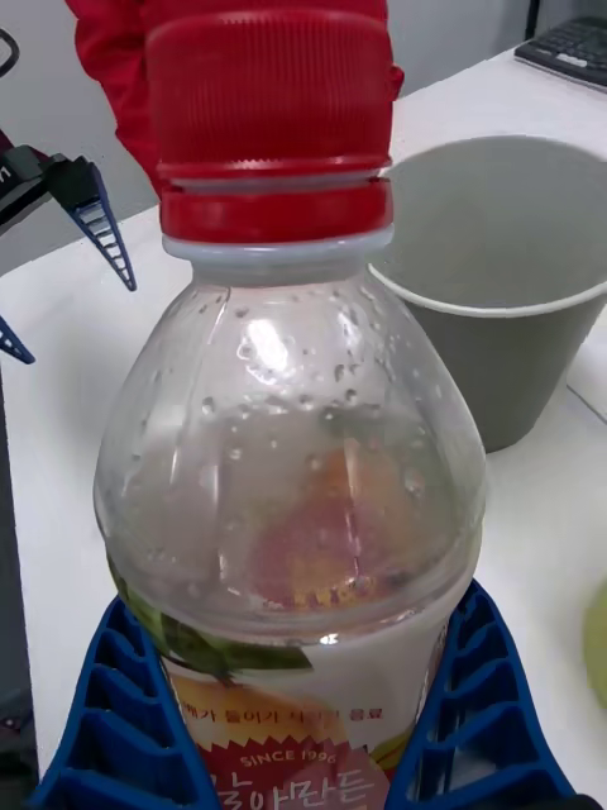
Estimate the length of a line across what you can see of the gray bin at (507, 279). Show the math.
Real size ≈ 28.2 cm
Opposite edges: (488, 137), (488, 452)
Size in the image = 452 - 137 = 315 px
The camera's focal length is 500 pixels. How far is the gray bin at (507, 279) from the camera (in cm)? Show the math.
Depth = focal length × real size / size in the image = 500 × 28.2 / 315 = 44.8 cm
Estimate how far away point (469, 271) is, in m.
0.500
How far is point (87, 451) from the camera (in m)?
0.581
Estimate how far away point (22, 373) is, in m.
0.667
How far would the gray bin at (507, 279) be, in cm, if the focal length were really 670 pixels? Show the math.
Depth = focal length × real size / size in the image = 670 × 28.2 / 315 = 60.0 cm
